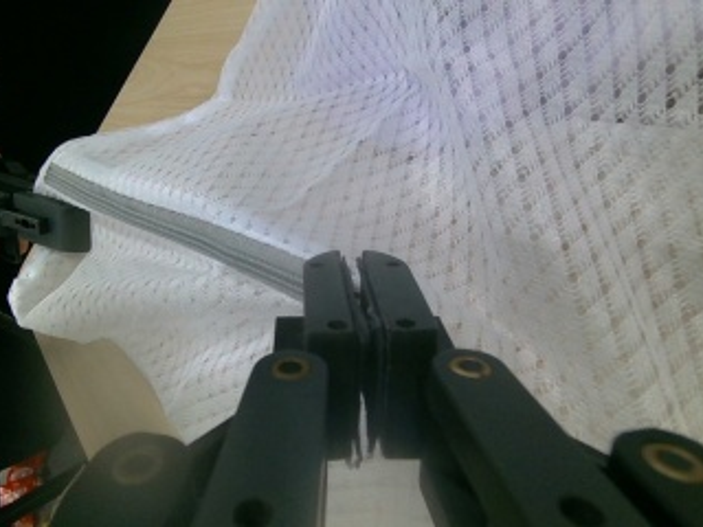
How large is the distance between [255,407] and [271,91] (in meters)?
0.22

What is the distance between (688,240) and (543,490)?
10.5 cm

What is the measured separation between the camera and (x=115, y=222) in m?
0.20

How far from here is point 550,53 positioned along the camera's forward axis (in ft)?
0.46

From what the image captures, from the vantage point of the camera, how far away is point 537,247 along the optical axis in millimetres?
147

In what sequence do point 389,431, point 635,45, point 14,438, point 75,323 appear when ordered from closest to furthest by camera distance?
point 389,431, point 635,45, point 75,323, point 14,438

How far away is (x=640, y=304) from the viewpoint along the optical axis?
132mm

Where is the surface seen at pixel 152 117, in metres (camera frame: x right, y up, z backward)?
(-0.173, 0.127, -0.401)

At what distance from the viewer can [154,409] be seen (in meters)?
0.26

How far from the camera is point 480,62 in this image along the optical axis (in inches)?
6.13

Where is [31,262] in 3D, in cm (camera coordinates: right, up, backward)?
(-14.9, 0.0, -20.9)

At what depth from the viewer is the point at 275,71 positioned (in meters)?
0.25

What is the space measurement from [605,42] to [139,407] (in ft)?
0.91

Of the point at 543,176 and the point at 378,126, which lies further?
the point at 378,126

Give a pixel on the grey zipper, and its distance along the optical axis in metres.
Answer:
(174, 225), 0.169 metres

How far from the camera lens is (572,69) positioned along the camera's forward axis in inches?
5.41

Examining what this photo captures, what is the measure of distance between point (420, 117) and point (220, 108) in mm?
125

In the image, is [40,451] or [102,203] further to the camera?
[40,451]
